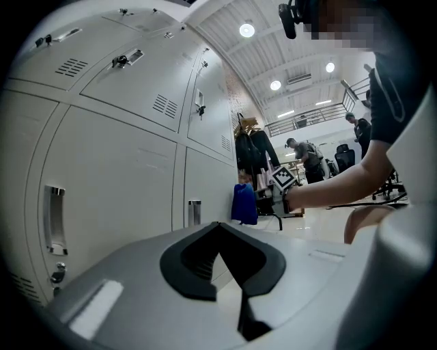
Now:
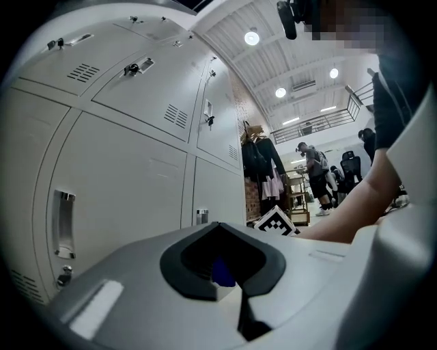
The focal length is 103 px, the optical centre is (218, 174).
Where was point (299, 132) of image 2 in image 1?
[294, 125]
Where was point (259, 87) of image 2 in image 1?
[253, 79]
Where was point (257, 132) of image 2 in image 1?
[251, 124]
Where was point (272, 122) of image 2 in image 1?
[266, 114]
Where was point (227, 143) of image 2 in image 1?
[219, 133]
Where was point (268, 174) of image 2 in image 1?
[263, 166]
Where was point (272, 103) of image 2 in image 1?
[266, 96]
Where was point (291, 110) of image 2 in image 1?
[286, 103]
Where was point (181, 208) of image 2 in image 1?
[172, 199]
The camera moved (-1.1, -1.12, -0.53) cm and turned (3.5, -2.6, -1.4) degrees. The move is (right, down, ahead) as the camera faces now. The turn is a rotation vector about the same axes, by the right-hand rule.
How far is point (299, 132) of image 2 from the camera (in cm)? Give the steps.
Match in image 1: (294, 125)
Lens distortion: too large to triangulate
Depth by eye ≈ 348.5 cm
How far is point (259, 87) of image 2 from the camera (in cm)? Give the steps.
Match in image 1: (253, 79)
Lens distortion: too large to triangulate
Depth by eye ≈ 314.9 cm
